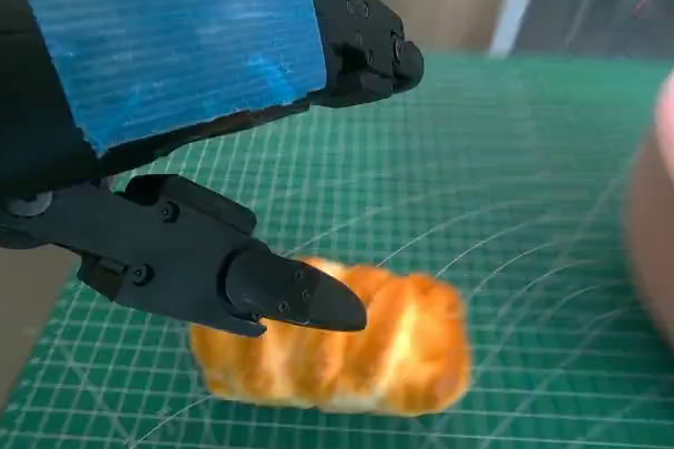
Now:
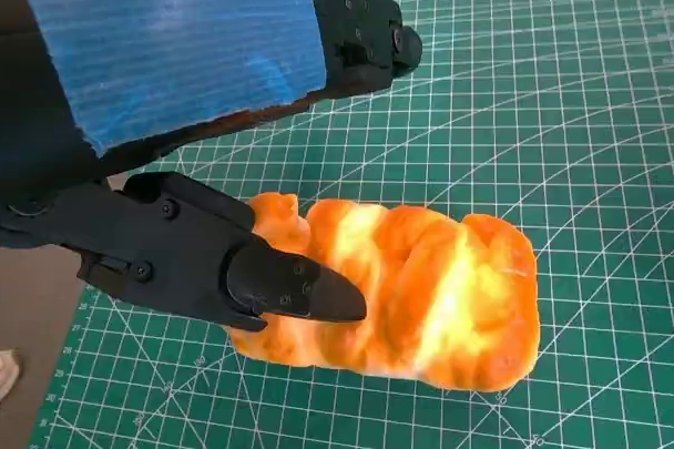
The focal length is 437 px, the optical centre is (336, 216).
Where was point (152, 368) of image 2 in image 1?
[111, 421]
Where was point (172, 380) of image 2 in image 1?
[133, 432]
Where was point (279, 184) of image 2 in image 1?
hidden
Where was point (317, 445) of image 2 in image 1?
out of view
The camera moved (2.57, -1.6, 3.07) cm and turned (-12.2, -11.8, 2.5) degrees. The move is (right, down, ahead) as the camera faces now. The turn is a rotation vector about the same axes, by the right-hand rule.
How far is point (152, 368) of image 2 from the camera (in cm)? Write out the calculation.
In image 1: (111, 421)
Lens distortion: small
Without the rotation = (111, 421) rotated by (12.2, 11.8, -2.5) degrees = (232, 312)
Disparity in x = 232 − 152 = 80 px
Pixels from centre = 232 − 336 = -104 px
Depth = (focal length × move right − pixels from centre × move ahead) / disparity = (437 × 2.57 − (-104) × 3.07) / 80 = (1123.09 − (-319.28)) / 80 = 1442.37 / 80 = 18.0 cm
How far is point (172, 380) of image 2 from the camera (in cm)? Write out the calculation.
In image 1: (133, 432)
Lens distortion: small
Without the rotation = (133, 432) rotated by (12.2, 11.8, -2.5) degrees = (251, 321)
Disparity in x = 251 − 172 = 79 px
Pixels from centre = 251 − 336 = -85 px
Depth = (focal length × move right − pixels from centre × move ahead) / disparity = (437 × 2.57 − (-85) × 3.07) / 79 = (1123.09 − (-260.95)) / 79 = 1384.04 / 79 = 17.5 cm
